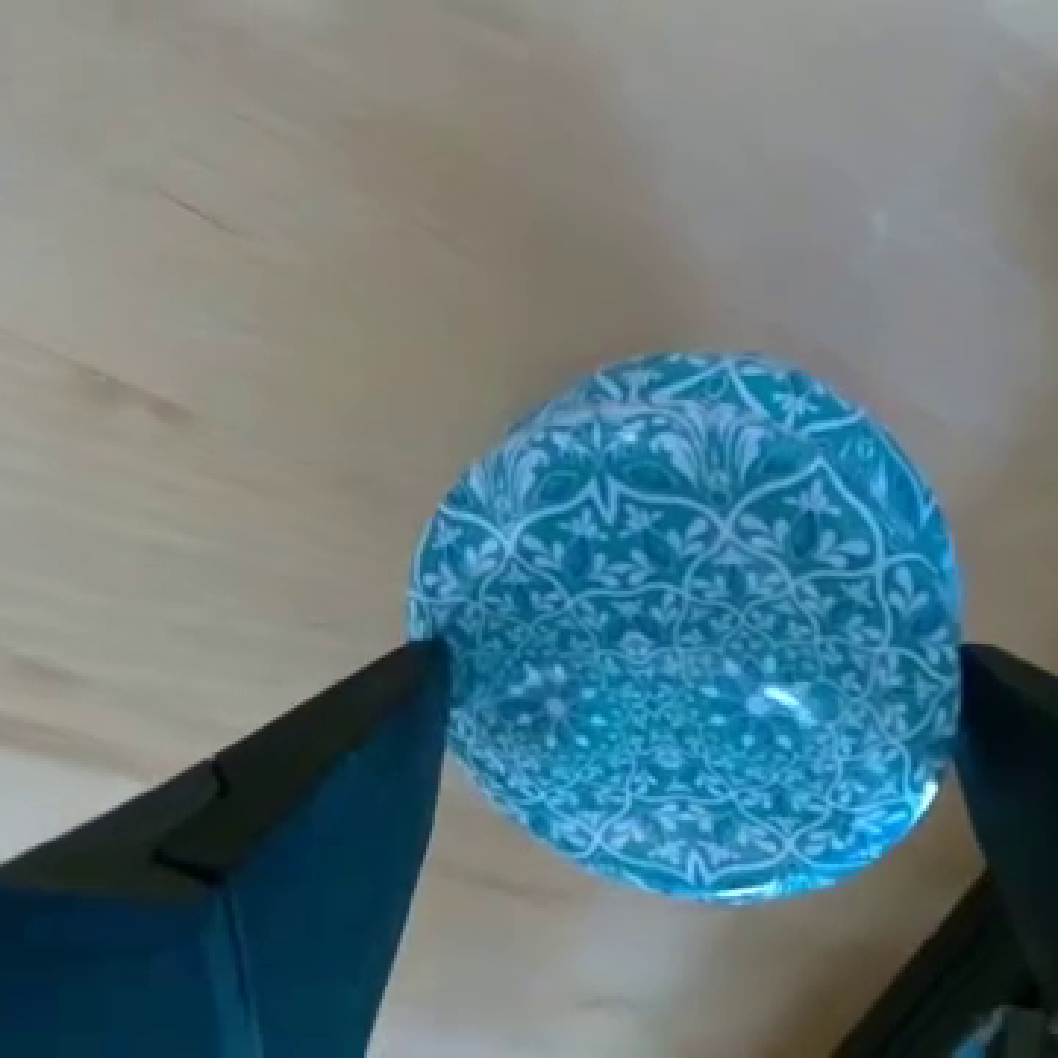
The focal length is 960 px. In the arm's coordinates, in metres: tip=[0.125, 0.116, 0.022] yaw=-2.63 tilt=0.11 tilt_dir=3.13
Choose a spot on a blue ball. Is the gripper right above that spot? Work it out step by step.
Blue ball: at (686, 624)
Spot straight below the gripper: (711, 687)
Gap right in the picture: about -0.004 m
Gap up in the picture: about 0.013 m
Picture right, in the arm's axes = (cos(yaw), sin(yaw)) = (cos(-2.63), sin(-2.63)) = (-0.872, -0.490)
Picture up, in the arm's axes = (-sin(yaw), cos(yaw)) = (0.490, -0.872)
Move = gap right * picture right + gap up * picture up = -0.004 * (-0.872, -0.490) + 0.013 * (0.490, -0.872) = (0.010, -0.009) m
Goal = tip + move = (0.125, 0.116) + (0.010, -0.009) = (0.135, 0.107) m
Distance to move = sqrt(0.010^2 + (-0.009)^2) = 0.013 m
Lined up (within 0.02 m)? 0.013 < 0.02, so yes
